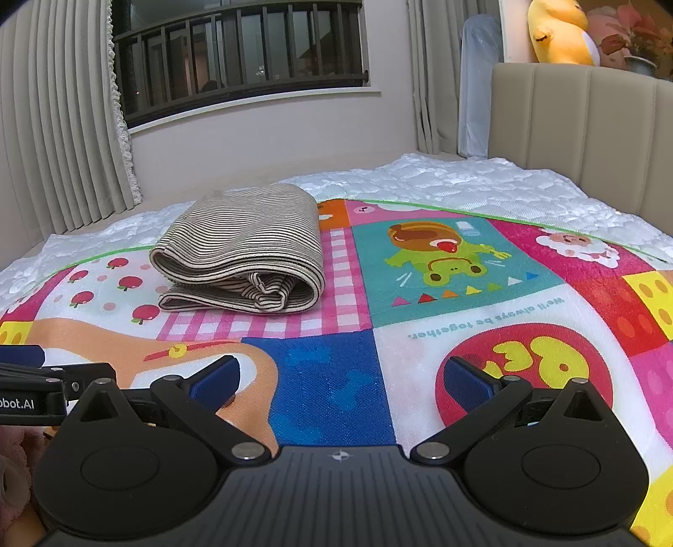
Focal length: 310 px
What's the z-distance of pixel x=181, y=38 from the camera in centimetres? Digits only.
105.6
What distance separates the beige padded headboard near x=587, y=126 from the camera in centimetres? Digits only.
48.8
How far is pixel x=383, y=46 from me, looking through this camera in centimetres? Digits only.
127.6
What's the depth of pixel x=195, y=73 in this frame in centimetres? Digits only.
118.1
Please report the distance between the lens and pixel x=193, y=310. Answer in centimetres. Digits only.
27.8
Which is farther from the spot the photo was taken from, pixel x=369, y=83 or pixel x=557, y=256?
pixel x=369, y=83
